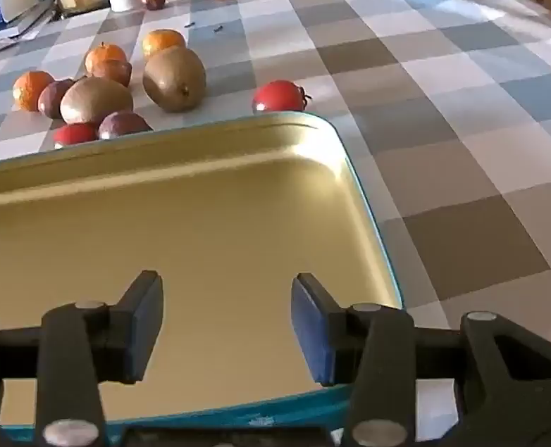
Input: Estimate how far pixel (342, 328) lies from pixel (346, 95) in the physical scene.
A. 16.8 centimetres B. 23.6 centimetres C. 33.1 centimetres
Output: C
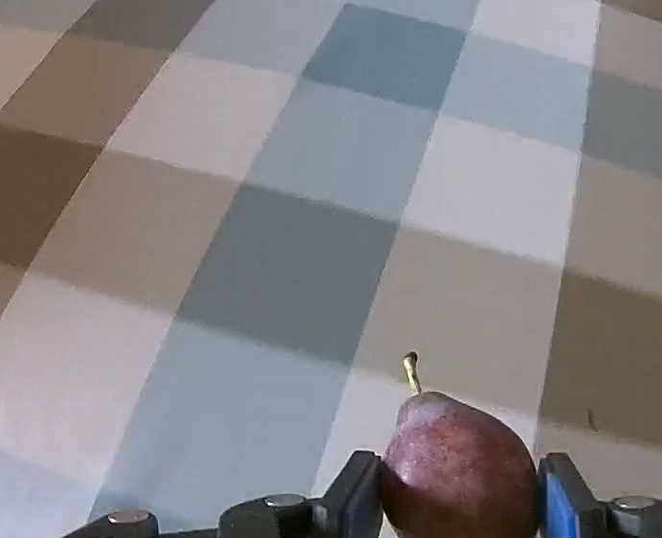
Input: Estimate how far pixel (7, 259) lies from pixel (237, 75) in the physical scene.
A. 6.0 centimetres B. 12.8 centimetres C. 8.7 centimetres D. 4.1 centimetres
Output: B
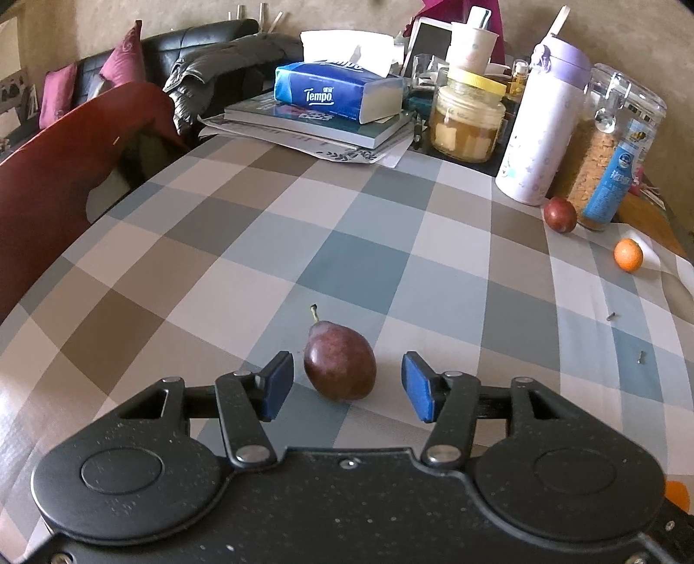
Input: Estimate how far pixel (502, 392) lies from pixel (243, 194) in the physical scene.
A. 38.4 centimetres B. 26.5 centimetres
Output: B
